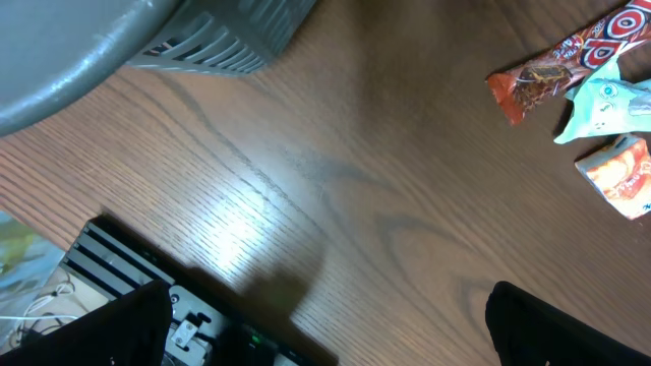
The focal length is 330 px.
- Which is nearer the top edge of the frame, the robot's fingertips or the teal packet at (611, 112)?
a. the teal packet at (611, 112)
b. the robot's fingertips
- a
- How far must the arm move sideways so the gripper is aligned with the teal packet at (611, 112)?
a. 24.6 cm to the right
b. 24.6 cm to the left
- a
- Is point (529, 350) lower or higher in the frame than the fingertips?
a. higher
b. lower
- b
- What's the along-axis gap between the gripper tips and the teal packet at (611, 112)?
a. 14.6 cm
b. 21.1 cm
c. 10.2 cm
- b
